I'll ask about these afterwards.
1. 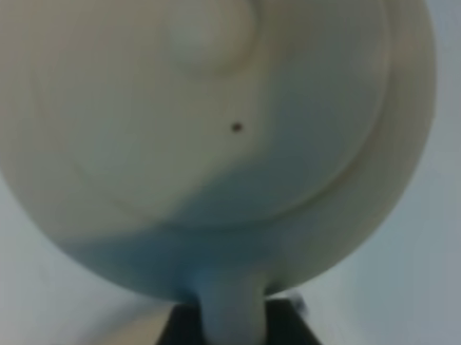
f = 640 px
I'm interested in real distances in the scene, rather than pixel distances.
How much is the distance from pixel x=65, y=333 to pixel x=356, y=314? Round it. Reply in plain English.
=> ~0.12 meters
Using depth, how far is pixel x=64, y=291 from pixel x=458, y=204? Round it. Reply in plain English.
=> approx 0.16 meters
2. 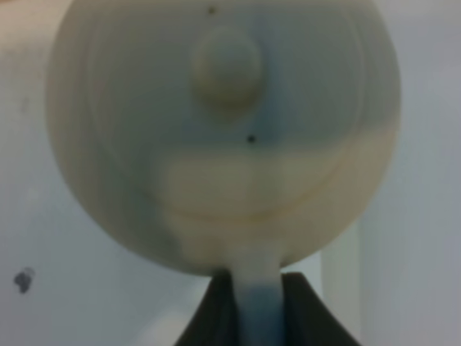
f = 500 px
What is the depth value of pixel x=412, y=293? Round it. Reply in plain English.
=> 0.33 meters from the camera.
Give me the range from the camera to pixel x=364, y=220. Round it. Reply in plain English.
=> It's 0.35 meters away.
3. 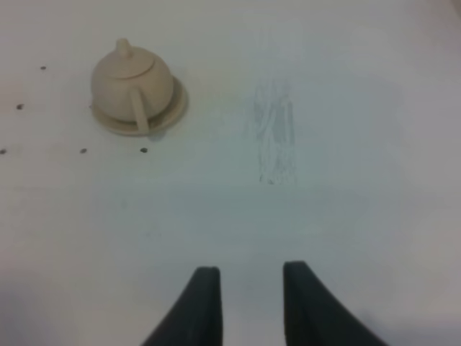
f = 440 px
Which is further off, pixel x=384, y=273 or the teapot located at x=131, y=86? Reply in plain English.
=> Probably the teapot located at x=131, y=86.
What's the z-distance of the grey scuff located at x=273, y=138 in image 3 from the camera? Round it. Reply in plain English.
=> Around 0.48 meters.
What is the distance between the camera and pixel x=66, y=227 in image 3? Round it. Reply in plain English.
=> Approximately 0.42 meters.
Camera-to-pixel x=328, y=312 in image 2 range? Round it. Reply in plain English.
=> Somewhere near 0.10 meters.
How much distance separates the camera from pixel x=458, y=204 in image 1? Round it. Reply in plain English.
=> Looks like 0.28 meters.
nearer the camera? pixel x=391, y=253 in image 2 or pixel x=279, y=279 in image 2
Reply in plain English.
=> I'd say pixel x=279, y=279 in image 2.
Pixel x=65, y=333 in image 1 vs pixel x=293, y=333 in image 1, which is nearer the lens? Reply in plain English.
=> The closer one is pixel x=293, y=333 in image 1.
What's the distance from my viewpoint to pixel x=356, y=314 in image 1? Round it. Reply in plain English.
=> That's 0.27 meters.
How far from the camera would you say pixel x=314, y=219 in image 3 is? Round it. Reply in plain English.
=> About 0.42 meters.
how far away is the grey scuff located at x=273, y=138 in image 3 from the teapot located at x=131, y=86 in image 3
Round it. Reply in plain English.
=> approx 0.16 meters
